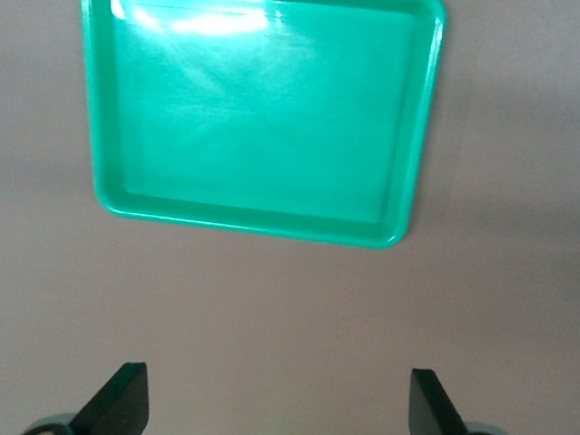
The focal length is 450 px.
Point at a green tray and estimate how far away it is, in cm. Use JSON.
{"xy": [259, 99], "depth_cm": 45.4}
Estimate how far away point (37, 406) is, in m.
0.63
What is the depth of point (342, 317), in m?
0.54
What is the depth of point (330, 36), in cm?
42.7
